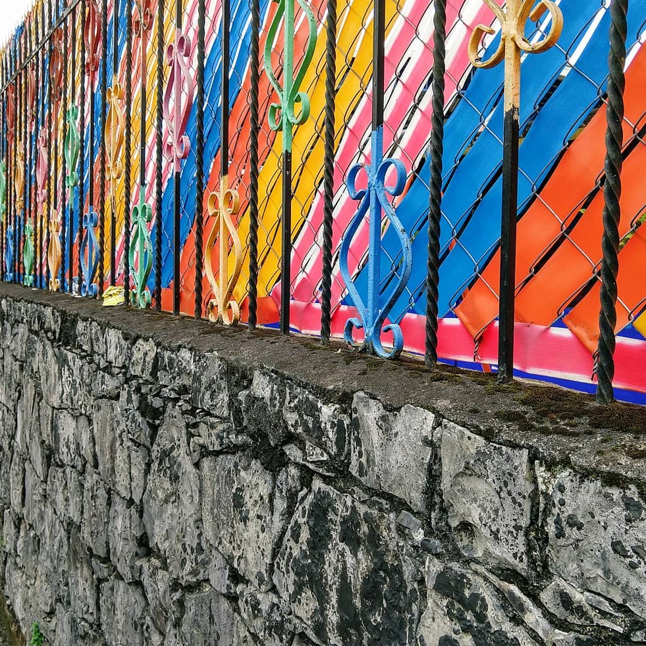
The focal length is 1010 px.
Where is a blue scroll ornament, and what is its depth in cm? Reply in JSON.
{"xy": [373, 255], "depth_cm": 211.6}
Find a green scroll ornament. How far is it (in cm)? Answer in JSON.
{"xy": [141, 252], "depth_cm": 307.0}
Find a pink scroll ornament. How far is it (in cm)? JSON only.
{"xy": [177, 101], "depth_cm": 281.9}
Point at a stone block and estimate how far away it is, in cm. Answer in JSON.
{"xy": [175, 504], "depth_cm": 252.2}
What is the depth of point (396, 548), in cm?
188.1
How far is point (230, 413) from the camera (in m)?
2.29
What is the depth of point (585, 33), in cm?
190.3
